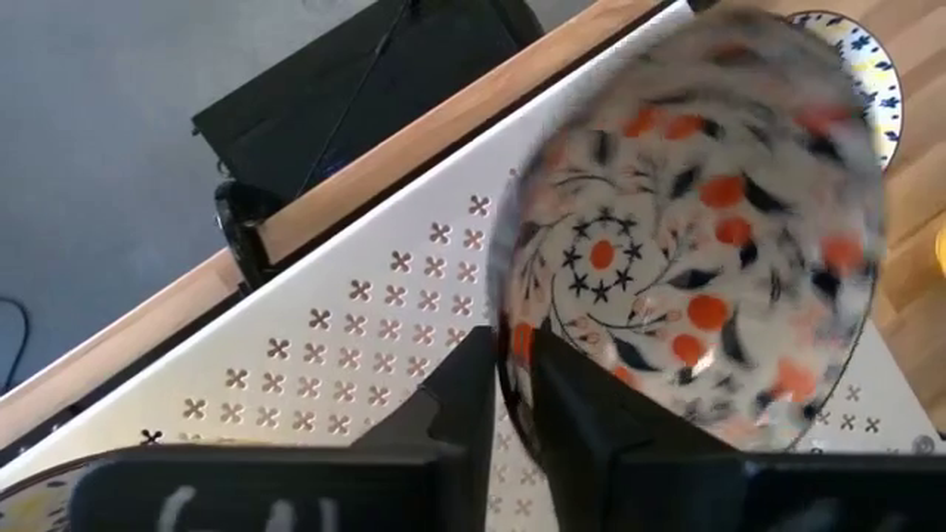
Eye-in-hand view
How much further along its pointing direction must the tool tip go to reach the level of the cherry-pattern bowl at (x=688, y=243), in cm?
2.2 cm
